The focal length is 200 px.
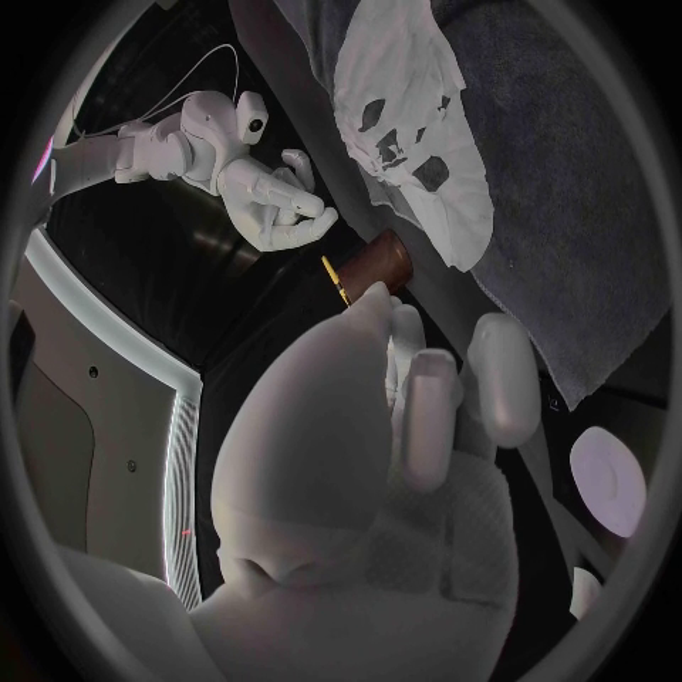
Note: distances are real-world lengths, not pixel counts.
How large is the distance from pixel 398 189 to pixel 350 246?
864mm

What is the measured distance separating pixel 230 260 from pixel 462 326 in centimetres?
119.0

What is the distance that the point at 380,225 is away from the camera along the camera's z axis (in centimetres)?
33.1

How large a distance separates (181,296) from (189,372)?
0.58 m

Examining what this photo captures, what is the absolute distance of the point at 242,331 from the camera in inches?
50.09

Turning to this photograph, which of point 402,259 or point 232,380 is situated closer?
point 402,259

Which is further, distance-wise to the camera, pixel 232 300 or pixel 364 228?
pixel 232 300

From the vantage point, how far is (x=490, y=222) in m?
0.10

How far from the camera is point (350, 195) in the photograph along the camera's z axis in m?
0.39

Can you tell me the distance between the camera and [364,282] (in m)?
0.30

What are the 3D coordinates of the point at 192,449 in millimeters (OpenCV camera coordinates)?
(-1190, 684, 1147)

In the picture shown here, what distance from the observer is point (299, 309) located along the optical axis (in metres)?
1.08

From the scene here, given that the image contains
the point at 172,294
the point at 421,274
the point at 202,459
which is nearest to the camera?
the point at 421,274

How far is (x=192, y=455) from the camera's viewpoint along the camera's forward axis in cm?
113.5

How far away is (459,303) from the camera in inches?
8.48

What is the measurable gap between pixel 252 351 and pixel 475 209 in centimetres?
130.3

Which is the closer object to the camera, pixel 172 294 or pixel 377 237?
pixel 377 237

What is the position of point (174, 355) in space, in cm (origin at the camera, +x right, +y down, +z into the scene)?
(-134.1, 9.3, 117.1)

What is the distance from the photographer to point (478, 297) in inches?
6.68

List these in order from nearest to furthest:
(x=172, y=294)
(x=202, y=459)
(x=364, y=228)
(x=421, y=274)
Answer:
(x=421, y=274) → (x=364, y=228) → (x=172, y=294) → (x=202, y=459)

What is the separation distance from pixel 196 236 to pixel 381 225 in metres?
1.03

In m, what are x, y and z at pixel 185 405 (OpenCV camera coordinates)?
(-1.252, 0.408, 1.187)

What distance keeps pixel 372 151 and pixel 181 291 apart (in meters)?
1.31
